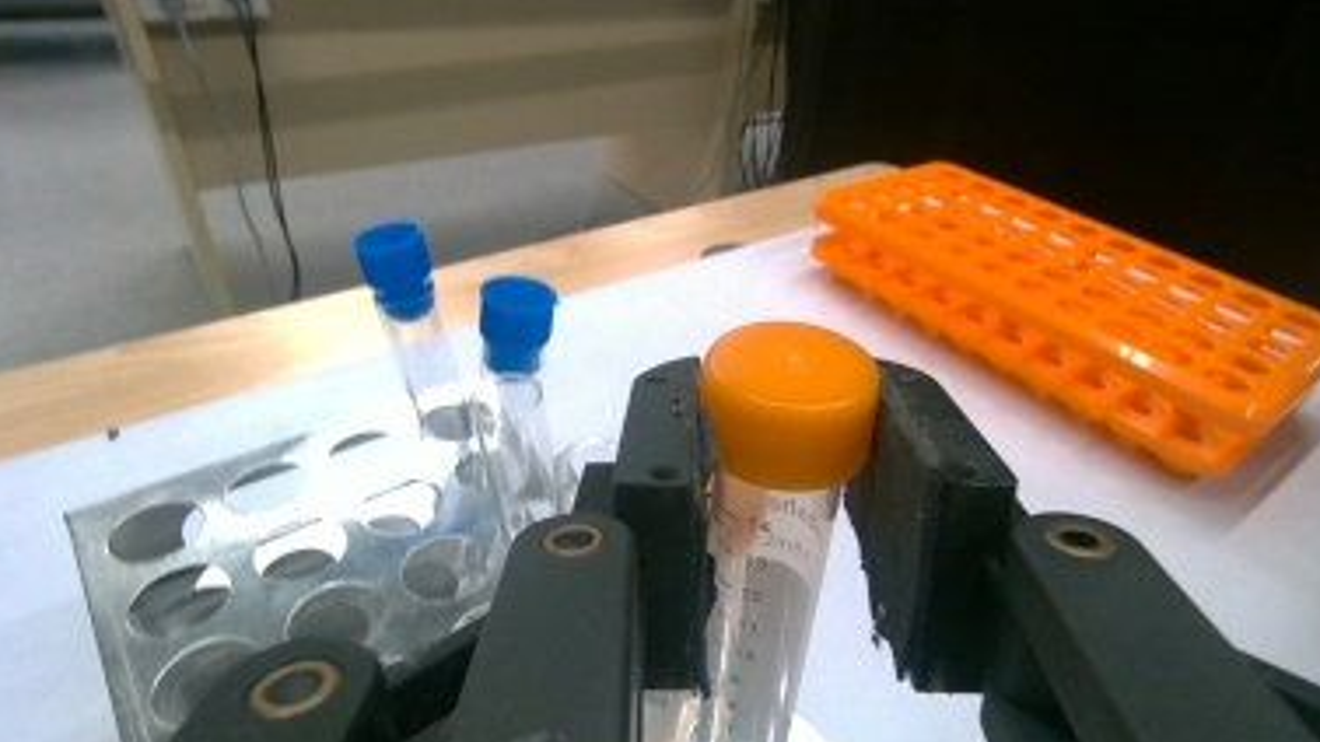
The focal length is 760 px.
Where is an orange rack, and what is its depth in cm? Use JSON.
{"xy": [1181, 355], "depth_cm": 32.2}
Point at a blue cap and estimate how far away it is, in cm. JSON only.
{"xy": [516, 299], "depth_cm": 16.2}
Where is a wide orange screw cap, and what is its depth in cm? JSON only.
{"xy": [789, 379], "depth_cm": 9.9}
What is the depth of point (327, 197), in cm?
205.9
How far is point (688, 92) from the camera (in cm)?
172.3
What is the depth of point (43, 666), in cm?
21.5
